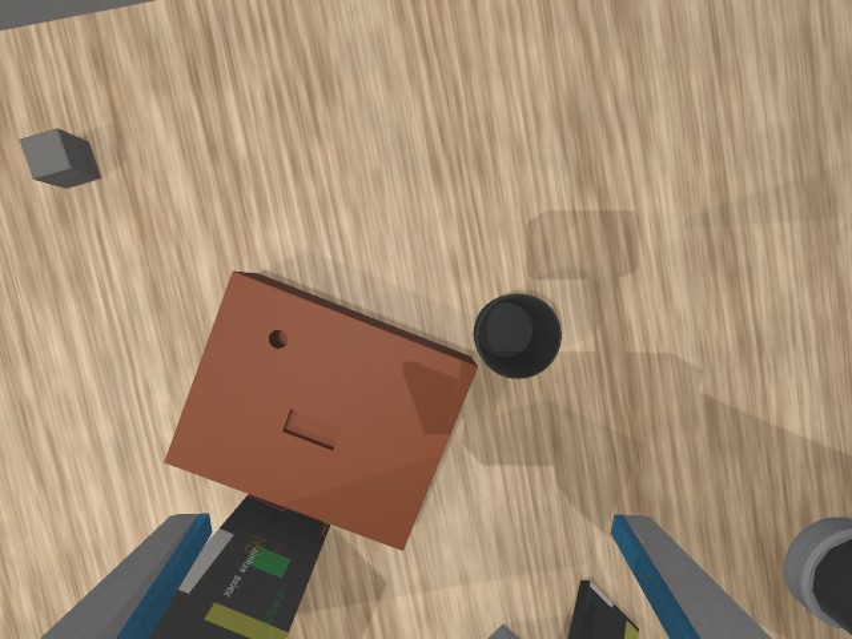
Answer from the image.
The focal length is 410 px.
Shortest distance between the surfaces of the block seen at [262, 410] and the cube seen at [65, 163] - 14.6 cm
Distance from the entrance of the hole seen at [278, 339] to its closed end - 1.9 cm
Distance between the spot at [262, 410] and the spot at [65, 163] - 23.4 cm
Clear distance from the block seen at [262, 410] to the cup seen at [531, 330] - 0.5 cm
